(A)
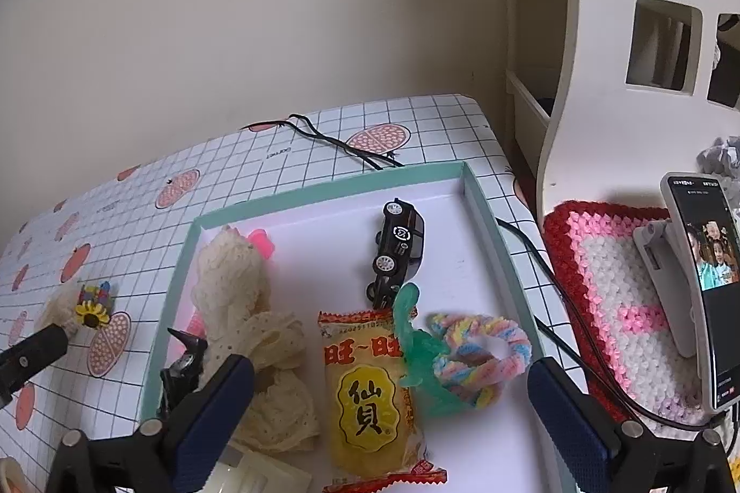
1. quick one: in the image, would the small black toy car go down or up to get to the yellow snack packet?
down
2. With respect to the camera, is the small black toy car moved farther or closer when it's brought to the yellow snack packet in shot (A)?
closer
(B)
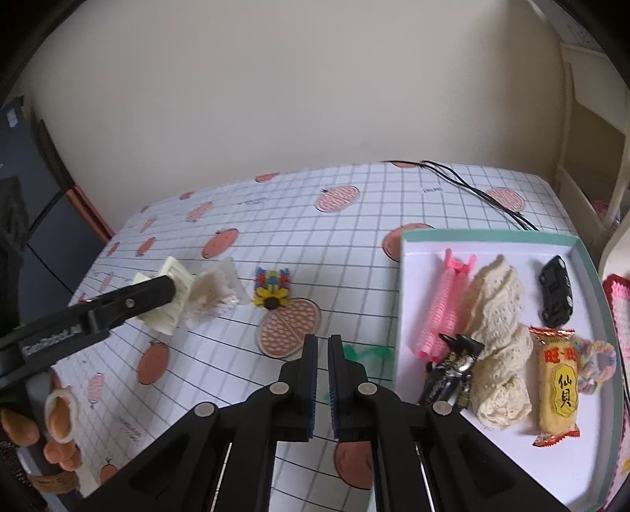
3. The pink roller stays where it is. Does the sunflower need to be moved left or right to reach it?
right
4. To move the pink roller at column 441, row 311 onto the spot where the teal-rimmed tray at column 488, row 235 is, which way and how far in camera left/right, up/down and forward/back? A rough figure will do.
8 cm to the right; 7 cm up; 3 cm forward
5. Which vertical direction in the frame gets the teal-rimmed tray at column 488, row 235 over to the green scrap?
down
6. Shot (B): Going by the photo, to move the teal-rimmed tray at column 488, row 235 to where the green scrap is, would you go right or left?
left
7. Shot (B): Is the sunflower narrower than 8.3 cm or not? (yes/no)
yes
